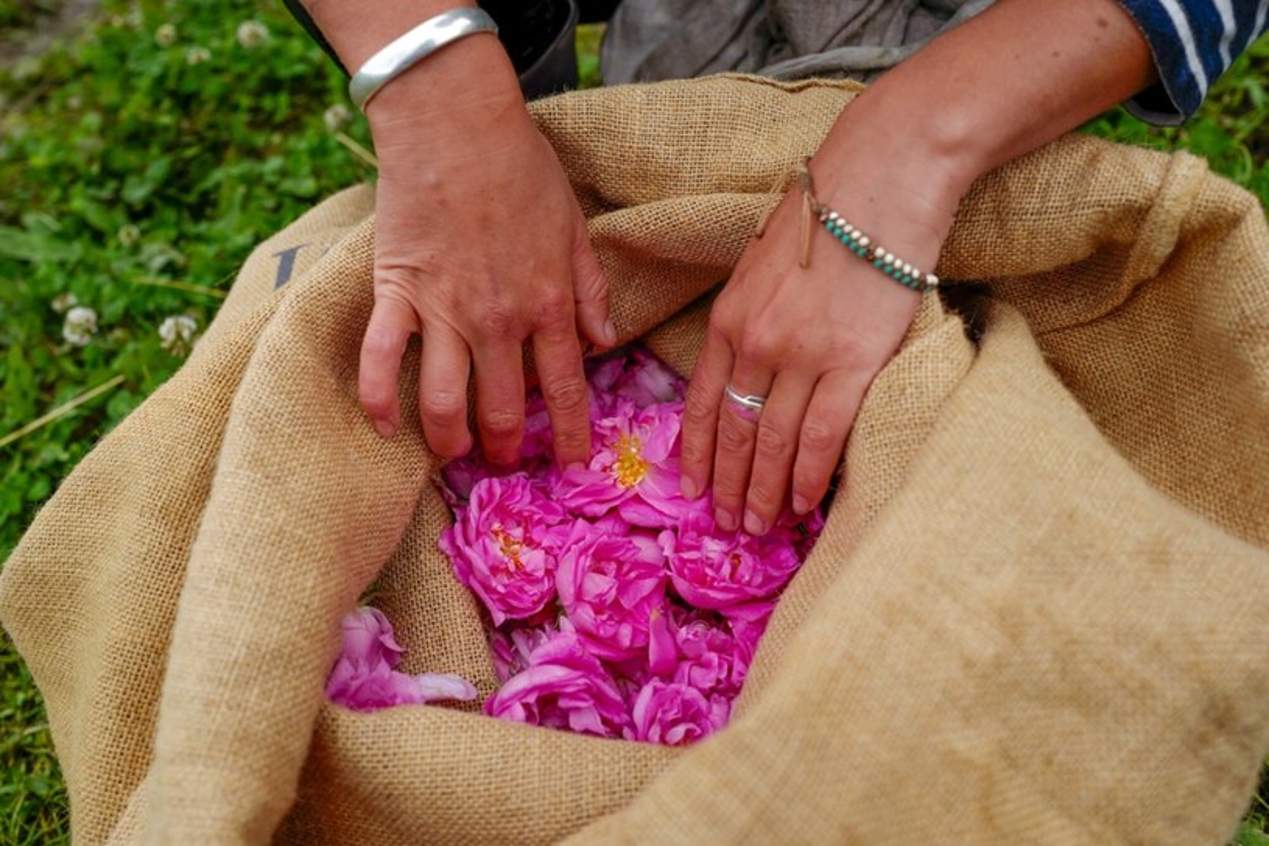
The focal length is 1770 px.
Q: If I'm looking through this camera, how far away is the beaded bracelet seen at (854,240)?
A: About 63.3 cm
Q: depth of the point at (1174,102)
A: About 65.6 cm
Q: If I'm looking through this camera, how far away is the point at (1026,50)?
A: About 62.7 cm
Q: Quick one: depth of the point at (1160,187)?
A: About 63.6 cm
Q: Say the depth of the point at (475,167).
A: About 64.4 cm
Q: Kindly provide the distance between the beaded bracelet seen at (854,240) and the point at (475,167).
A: About 14.0 cm
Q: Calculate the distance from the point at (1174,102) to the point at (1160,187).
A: About 4.1 cm
